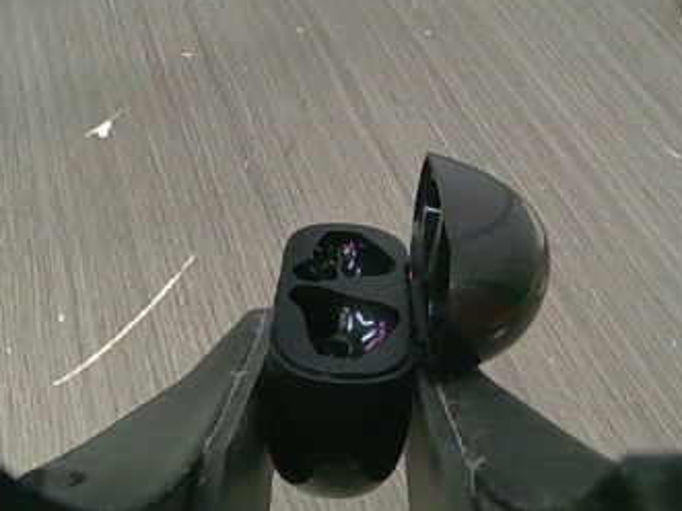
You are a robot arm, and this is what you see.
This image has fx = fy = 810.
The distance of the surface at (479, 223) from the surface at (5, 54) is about 39.2 cm.
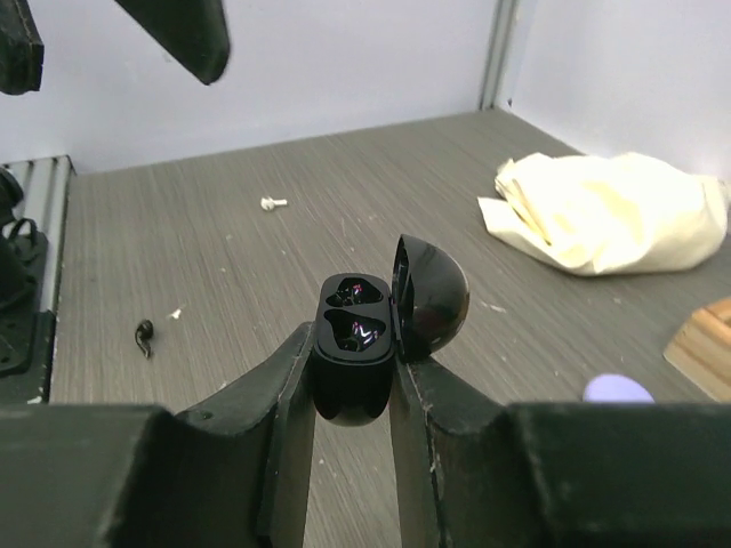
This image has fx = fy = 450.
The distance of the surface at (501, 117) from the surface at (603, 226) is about 39.8 cm.
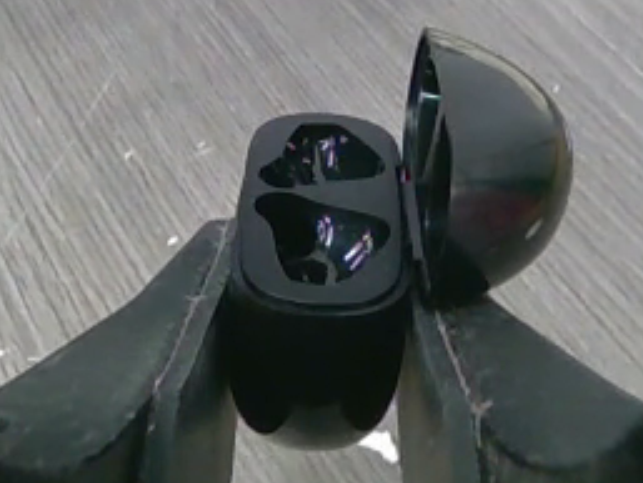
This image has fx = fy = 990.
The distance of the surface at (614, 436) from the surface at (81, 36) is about 28.4 cm.
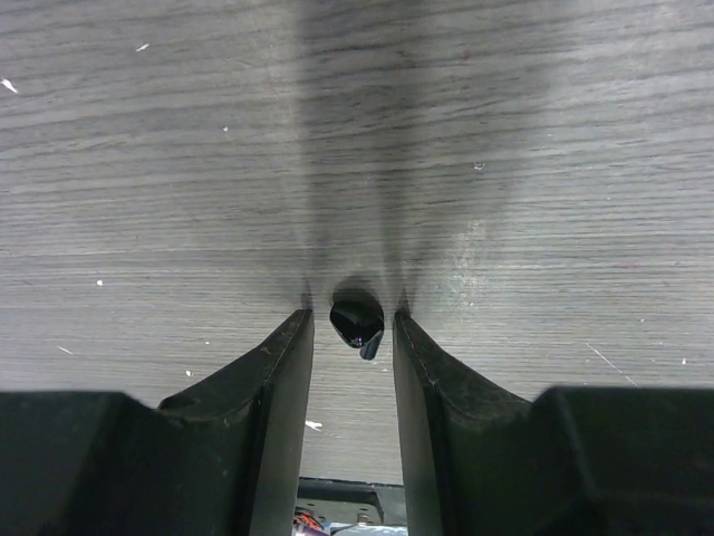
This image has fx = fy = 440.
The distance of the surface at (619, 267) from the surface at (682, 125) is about 4.3 cm.
